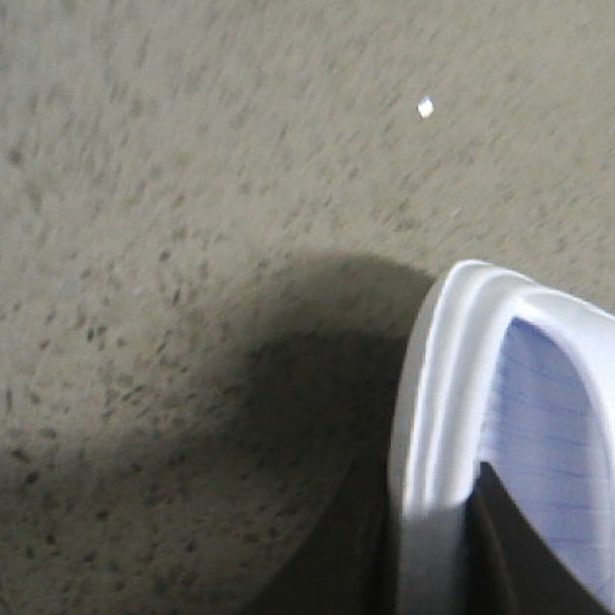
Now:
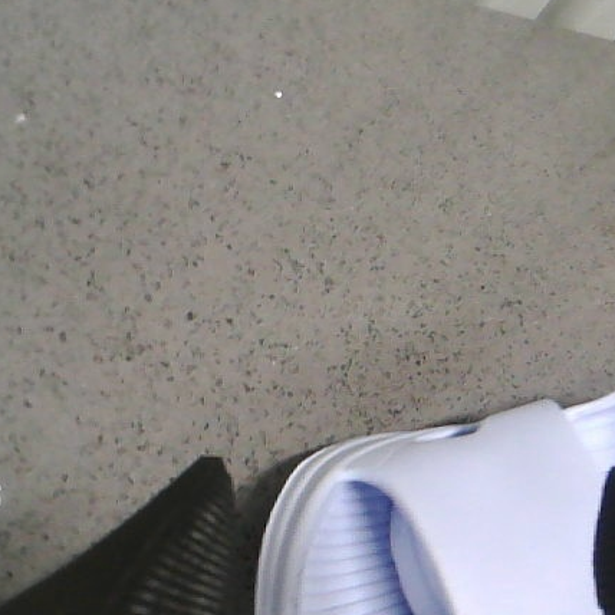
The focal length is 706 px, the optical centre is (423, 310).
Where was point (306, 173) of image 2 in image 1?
[566, 122]
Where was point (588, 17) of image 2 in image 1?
out of view
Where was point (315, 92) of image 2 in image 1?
[590, 47]
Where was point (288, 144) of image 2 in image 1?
[559, 85]
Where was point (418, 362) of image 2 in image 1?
hidden
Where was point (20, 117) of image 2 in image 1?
out of view
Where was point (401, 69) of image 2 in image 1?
out of view
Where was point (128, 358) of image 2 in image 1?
[395, 229]
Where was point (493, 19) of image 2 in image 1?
out of view
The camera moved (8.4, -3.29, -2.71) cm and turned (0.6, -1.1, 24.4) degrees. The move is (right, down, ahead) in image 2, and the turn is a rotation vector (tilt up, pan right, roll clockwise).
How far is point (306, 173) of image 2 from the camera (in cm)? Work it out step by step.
In image 1: (566, 122)
Lens distortion: small
With the camera's turn undone = (566, 122) rotated by (-0.6, 1.1, -24.4) degrees = (490, 84)
Shift in x = 490 - 306 = 184 px
Pixels from centre = 490 - 423 = 67 px
Depth = (focal length * move right - pixels from centre * move ahead) / shift = (706 * 8.4 - 67 * (-2.71)) / 184 = (5930.4 - (-181.57)) / 184 = 6111.97 / 184 = 33.2 cm
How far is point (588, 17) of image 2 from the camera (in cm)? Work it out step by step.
In image 1: out of view, so can't triangulate
Estimated depth ~ 63.7 cm
